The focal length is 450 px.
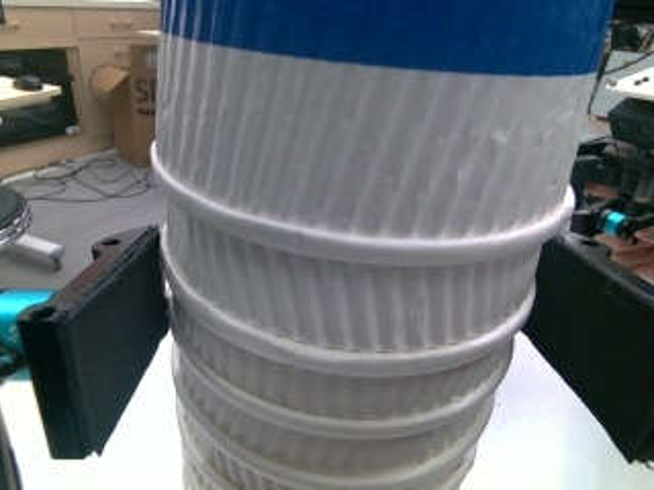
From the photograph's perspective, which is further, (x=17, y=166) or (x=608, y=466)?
(x=17, y=166)

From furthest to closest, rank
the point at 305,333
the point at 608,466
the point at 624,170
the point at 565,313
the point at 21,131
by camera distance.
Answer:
the point at 21,131
the point at 608,466
the point at 624,170
the point at 565,313
the point at 305,333

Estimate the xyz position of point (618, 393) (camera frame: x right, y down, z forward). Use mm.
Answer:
(49, 25, 77)

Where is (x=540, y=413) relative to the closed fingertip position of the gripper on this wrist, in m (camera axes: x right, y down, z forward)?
(0.196, 0.150, 0.309)

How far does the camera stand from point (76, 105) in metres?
2.413

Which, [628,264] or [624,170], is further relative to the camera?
[628,264]

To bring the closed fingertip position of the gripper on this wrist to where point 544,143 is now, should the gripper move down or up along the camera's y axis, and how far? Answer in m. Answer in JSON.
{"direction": "up", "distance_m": 0.020}

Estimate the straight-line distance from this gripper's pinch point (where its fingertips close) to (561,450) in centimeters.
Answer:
37.9

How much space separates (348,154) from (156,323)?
0.059m

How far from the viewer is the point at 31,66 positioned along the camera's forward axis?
2.187 metres

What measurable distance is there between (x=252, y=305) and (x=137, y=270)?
1.25 inches

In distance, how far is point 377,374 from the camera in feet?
0.196

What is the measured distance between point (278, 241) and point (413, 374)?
26 millimetres

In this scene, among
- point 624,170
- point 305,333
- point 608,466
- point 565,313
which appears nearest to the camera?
point 305,333

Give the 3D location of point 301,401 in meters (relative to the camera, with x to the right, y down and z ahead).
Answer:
(-0.004, 0.023, 0.065)

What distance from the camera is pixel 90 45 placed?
2.366m

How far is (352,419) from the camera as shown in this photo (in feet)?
0.215

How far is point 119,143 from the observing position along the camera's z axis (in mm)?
2572

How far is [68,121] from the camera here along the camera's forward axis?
242.4 centimetres

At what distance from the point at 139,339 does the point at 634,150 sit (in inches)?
15.50

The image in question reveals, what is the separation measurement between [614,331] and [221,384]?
2.60 inches

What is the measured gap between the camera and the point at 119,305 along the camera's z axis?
7.4 centimetres

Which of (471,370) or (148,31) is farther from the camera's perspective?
(148,31)

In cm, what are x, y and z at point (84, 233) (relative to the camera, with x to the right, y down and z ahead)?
(-102.7, -4.7, 182.2)

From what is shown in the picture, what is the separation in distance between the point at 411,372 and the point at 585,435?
1.431 ft

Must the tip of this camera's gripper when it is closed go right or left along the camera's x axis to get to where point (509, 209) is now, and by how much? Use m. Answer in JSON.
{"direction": "right", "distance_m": 0.020}

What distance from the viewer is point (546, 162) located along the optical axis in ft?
0.190
